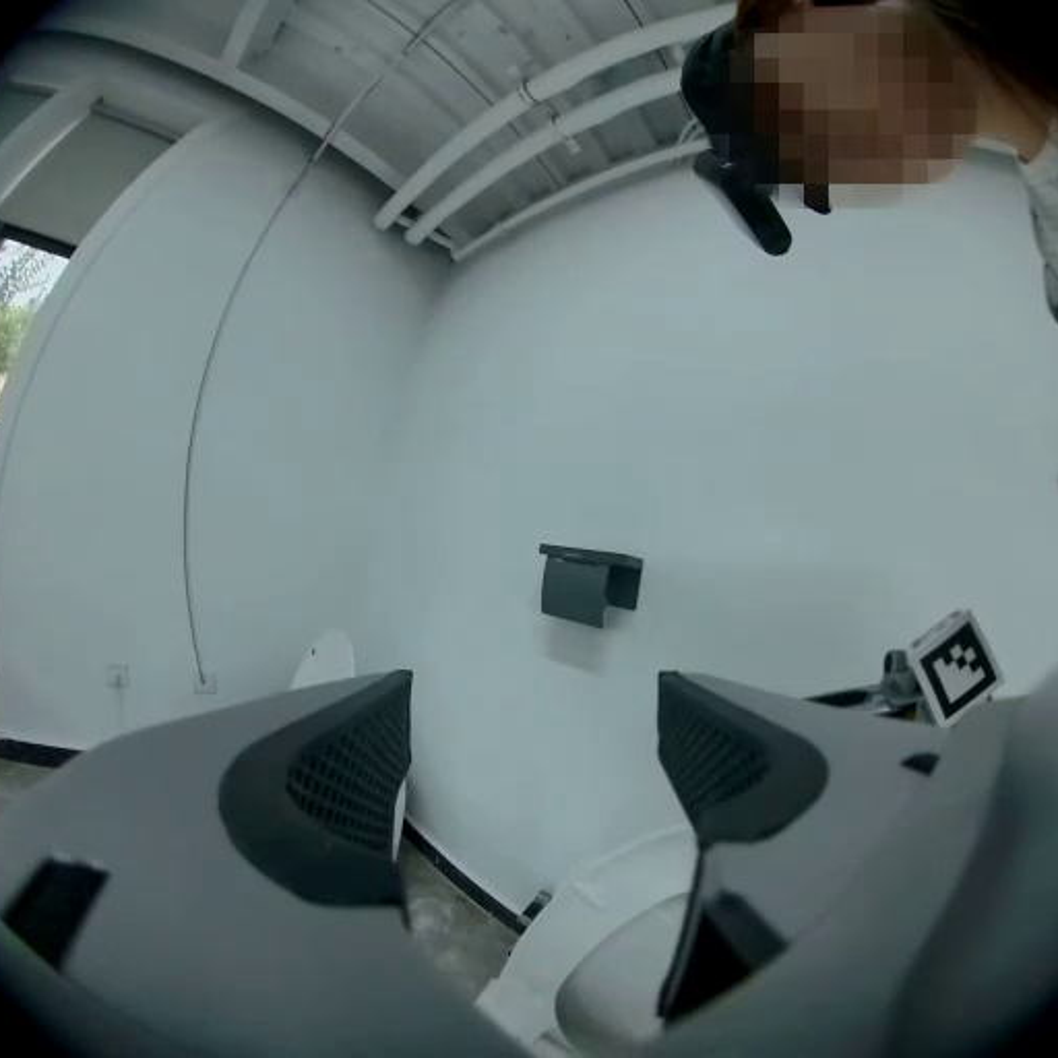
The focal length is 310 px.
Longest visible extent of the dark paper holder?
A. 8.9 centimetres B. 38.1 centimetres C. 78.8 centimetres D. 18.4 centimetres
=> D.
Give me the depth of the dark paper holder.
A. 113.5 centimetres B. 11.8 centimetres C. 25.1 centimetres D. 53.4 centimetres
=> D.
Give me the width of the dark paper holder, please.
A. 12.7 centimetres B. 8.5 centimetres
=> A.
